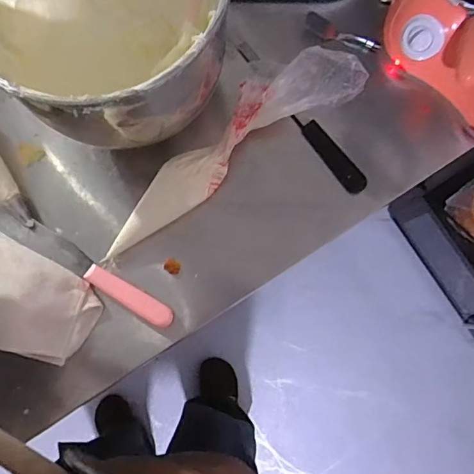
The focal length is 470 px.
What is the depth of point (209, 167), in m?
0.497
